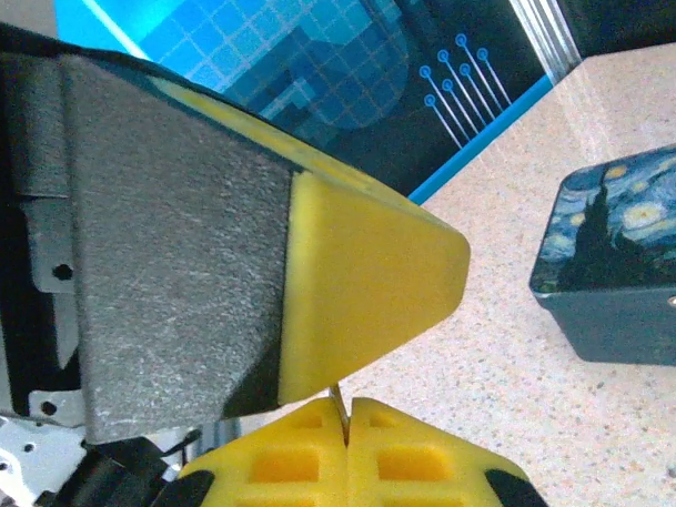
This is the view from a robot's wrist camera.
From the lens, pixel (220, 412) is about 65 mm away.
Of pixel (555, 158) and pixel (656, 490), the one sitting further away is pixel (555, 158).
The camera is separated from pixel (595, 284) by 248 mm.
